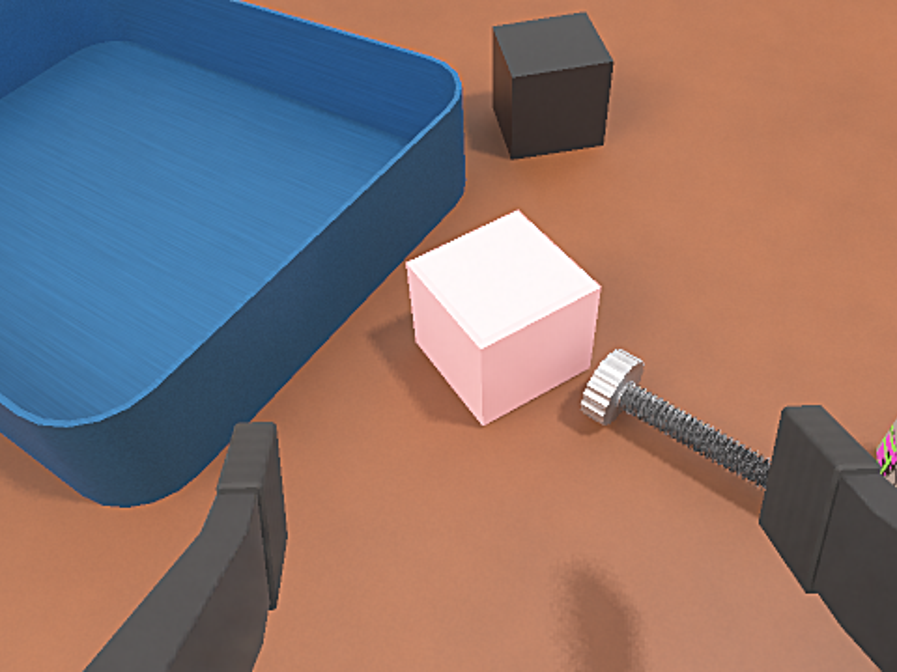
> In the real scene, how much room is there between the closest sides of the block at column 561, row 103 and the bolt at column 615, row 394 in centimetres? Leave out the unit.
10.1
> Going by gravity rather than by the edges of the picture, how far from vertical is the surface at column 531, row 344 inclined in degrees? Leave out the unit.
0
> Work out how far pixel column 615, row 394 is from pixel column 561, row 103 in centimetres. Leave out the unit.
11.6
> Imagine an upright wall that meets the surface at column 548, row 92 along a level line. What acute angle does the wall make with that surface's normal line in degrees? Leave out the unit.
90
